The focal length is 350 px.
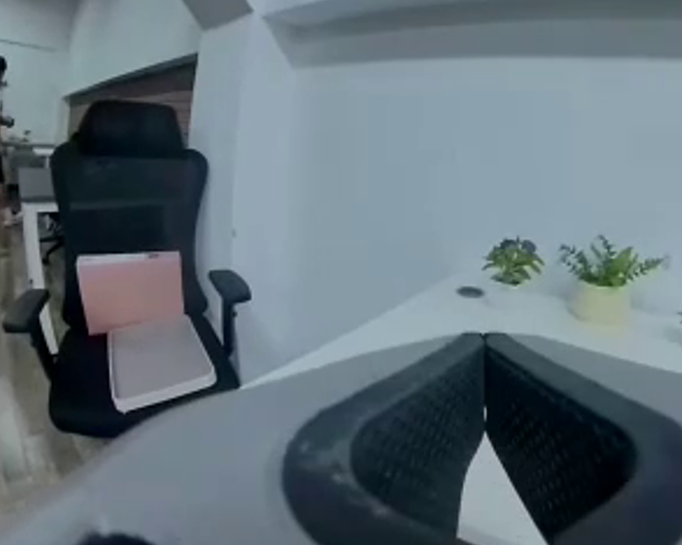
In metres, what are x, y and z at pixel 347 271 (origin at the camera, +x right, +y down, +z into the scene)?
(0.022, -0.003, 1.188)

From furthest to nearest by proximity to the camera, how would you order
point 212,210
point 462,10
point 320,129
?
point 212,210
point 320,129
point 462,10

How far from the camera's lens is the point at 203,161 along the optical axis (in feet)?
4.158

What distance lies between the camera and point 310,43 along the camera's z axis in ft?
3.703

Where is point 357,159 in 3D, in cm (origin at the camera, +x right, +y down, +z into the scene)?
(3.8, -34.1, 106.8)

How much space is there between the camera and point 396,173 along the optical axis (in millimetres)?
977

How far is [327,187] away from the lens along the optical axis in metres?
1.180

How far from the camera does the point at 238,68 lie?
3.653ft

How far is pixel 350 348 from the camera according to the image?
0.593 meters

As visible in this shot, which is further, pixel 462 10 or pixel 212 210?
pixel 212 210

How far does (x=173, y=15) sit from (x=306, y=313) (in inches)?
69.90

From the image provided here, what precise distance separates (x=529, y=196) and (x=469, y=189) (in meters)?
0.162

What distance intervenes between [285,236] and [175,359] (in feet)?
1.857

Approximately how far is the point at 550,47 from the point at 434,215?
53.6cm

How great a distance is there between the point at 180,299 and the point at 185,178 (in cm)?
39.6

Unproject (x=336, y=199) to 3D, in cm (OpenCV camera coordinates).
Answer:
(-2.1, -23.2, 116.0)

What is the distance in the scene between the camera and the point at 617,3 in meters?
0.450

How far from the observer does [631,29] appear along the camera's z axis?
1.478 ft

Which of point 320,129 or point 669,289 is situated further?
point 320,129

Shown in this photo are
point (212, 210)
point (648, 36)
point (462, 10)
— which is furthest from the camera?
point (212, 210)

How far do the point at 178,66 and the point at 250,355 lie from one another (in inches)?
62.25

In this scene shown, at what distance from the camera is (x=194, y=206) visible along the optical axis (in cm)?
127.1

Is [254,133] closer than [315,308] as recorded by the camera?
Yes
